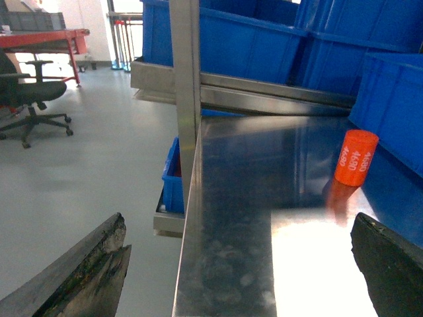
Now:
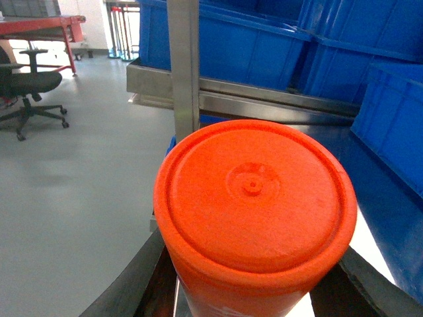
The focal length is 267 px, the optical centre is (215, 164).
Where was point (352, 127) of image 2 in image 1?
[350, 117]
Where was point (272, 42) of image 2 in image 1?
[270, 38]
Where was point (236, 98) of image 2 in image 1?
[236, 91]
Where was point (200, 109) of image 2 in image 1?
[202, 103]
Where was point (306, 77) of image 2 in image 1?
[303, 72]
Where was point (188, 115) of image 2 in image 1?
[190, 108]
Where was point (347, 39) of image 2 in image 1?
[342, 33]
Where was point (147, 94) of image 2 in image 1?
[151, 90]
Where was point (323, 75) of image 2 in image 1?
[320, 69]
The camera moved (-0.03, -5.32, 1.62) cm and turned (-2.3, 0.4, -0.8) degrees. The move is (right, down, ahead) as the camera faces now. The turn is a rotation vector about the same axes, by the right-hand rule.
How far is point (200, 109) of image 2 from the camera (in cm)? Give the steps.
Match in image 1: (202, 103)
Lens distortion: small
Without the rotation = (202, 103) rotated by (2.3, -0.4, 0.8) degrees = (201, 91)
Shift in y = 91 - 109 = -18 px
Pixels from centre = 91 - 164 = -73 px
Depth = (focal length * move down - pixels from centre * move ahead) / shift = (267 * (-5.32) - (-73) * 1.62) / (-18) = (-1420.44 - (-118.26)) / (-18) = -1302.18 / (-18) = 72.3 cm
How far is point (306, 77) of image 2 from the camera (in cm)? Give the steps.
Match in image 1: (303, 72)
Lens distortion: small
Without the rotation = (303, 72) rotated by (2.3, -0.4, 0.8) degrees = (304, 61)
Shift in y = 61 - 77 = -16 px
Pixels from centre = 61 - 164 = -103 px
Depth = (focal length * move down - pixels from centre * move ahead) / shift = (267 * (-5.32) - (-103) * 1.62) / (-16) = (-1420.44 - (-166.86)) / (-16) = -1253.58 / (-16) = 78.3 cm
